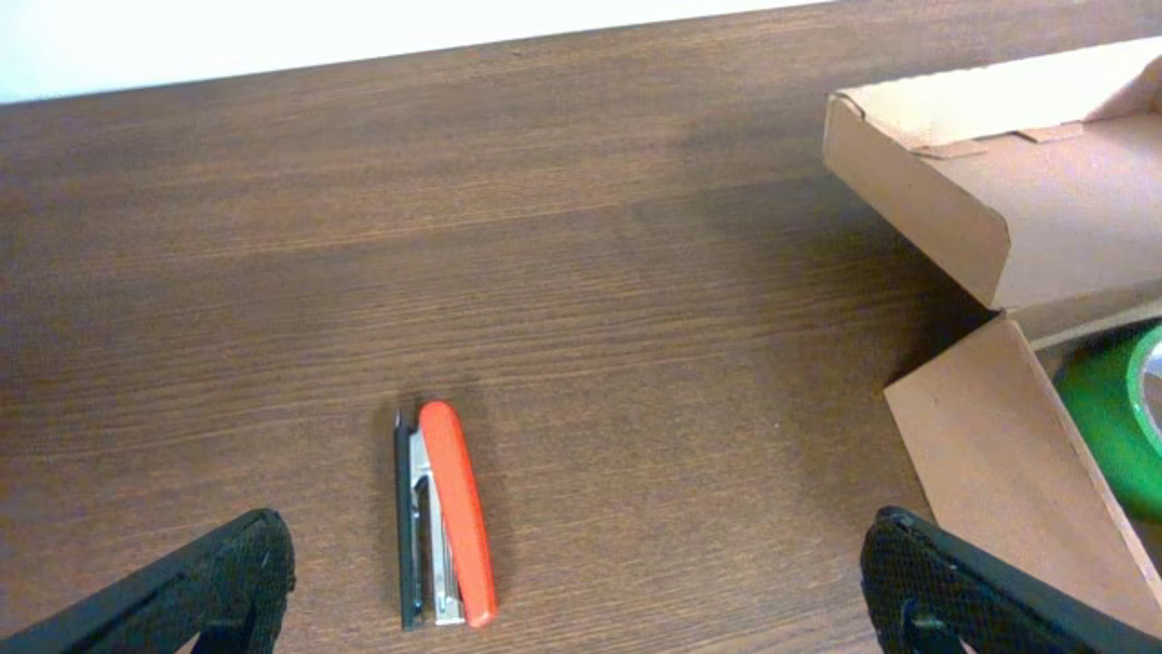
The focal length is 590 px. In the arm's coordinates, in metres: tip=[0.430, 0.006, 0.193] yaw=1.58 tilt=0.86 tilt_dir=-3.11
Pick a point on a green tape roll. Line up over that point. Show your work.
Green tape roll: at (1099, 380)
Where the gripper would land: (587, 566)
Error right in the picture ≈ 0.255 m
Error up in the picture ≈ 0.086 m
Picture right, in the arm's axes = (cos(yaw), sin(yaw)) = (cos(1.58), sin(1.58)) = (-0.009, 1.000)
Picture up, in the arm's axes = (-sin(yaw), cos(yaw)) = (-1.000, -0.009)
Move = error right · picture right + error up · picture up = 0.255 · (-0.009, 1.000) + 0.086 · (-1.000, -0.009) = (-0.088, 0.254) m
New position = tip + move = (0.430, 0.006) + (-0.088, 0.254) = (0.342, 0.260) m
Distance to move = √((-0.088)² + 0.254²) = 0.269 m
Lined up before the move (within 0.02 m)? 0.269 ≥ 0.02, so no
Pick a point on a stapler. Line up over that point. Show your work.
Stapler: at (433, 465)
Where the gripper would land: (587, 566)
Error right in the picture ≈ -0.074 m
Error up in the picture ≈ 0.044 m
Picture right, in the arm's axes = (cos(yaw), sin(yaw)) = (cos(1.58), sin(1.58)) = (-0.009, 1.000)
Picture up, in the arm's axes = (-sin(yaw), cos(yaw)) = (-1.000, -0.009)
Move = error right · picture right + error up · picture up = -0.074 · (-0.009, 1.000) + 0.044 · (-1.000, -0.009) = (-0.043, -0.074) m
New position = tip + move = (0.430, 0.006) + (-0.043, -0.074) = (0.387, -0.068) m
Distance to move = √((-0.043)² + (-0.074)²) = 0.086 m
Lined up before the move (within 0.02 m)? 0.086 ≥ 0.02, so no
